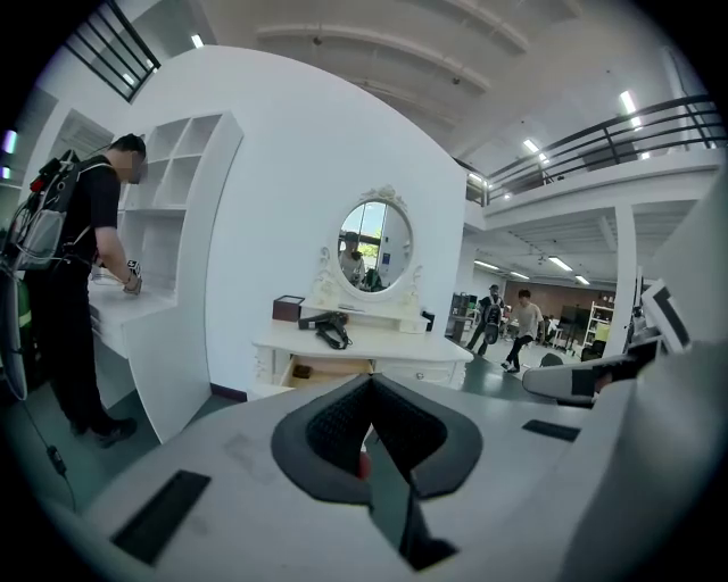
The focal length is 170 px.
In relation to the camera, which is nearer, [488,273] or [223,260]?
[223,260]

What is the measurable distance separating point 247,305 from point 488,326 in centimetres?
387.0

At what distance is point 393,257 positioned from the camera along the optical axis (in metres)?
1.015

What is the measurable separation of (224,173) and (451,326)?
4496 mm

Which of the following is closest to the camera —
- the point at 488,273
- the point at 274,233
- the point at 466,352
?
the point at 466,352

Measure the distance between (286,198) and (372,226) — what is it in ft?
1.730

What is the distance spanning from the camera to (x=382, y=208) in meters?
0.956

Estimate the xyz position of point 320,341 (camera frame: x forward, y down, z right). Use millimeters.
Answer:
(638, 193, -179)

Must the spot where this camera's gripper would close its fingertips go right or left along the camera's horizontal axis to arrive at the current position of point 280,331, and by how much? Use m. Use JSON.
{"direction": "left", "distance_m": 0.362}

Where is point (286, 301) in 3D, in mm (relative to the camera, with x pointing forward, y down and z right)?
(777, 48, -385)

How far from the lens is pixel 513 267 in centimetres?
381.5

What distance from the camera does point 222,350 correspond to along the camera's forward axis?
0.889 metres

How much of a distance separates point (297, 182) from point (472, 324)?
4.469 m

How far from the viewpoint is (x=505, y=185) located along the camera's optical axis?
2357mm

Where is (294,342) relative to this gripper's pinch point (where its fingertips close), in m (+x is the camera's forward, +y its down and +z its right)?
(0.475, 0.133, -0.272)

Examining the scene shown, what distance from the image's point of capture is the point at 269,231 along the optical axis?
87.0 cm

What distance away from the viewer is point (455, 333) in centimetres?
379.2

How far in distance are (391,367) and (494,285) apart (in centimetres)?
368.8

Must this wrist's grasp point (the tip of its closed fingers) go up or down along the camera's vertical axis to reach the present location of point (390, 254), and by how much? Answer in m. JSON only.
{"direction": "up", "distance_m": 0.281}

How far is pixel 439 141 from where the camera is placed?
10.229 ft

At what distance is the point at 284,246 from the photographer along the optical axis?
0.899 metres

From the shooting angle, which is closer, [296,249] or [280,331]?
[280,331]

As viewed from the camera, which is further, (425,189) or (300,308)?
(425,189)

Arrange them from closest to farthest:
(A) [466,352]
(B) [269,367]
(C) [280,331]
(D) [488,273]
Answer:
(B) [269,367] → (C) [280,331] → (A) [466,352] → (D) [488,273]

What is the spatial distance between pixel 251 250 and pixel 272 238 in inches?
5.58

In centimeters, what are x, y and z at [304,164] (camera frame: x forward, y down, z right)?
(83.4, -74.6, -36.3)

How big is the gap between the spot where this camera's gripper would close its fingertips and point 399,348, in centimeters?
63.7
